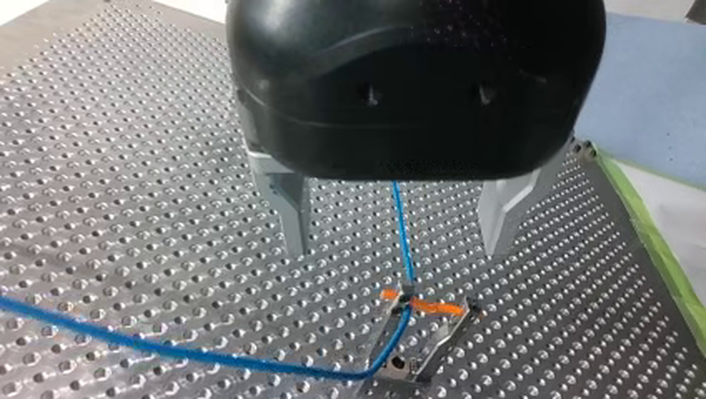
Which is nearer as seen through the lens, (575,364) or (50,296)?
(50,296)

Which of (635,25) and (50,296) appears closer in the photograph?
(50,296)

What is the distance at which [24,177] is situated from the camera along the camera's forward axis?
1.321 ft

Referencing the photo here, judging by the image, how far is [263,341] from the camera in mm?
358

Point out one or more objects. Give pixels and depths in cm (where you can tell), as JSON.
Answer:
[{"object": "blue cable", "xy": [402, 241]}, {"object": "clip", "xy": [413, 331]}, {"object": "perforated table", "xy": [125, 167], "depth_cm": 45.2}]

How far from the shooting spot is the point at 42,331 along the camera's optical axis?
311mm

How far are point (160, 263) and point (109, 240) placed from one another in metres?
0.043

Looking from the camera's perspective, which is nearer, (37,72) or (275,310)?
(275,310)

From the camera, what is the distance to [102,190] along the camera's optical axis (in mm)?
419

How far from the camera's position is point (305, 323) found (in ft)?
1.243

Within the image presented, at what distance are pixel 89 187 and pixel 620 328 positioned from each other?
504 millimetres

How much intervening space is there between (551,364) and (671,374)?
0.134 m

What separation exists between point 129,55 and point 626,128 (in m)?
0.833

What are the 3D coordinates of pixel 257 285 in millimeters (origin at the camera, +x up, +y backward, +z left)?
(-58, -393, 78)

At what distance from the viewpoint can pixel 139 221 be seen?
405 millimetres

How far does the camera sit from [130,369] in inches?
12.19

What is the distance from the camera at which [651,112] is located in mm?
920

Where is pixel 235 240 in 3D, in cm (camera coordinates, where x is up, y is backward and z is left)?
(-2.5, -42.3, 10.1)
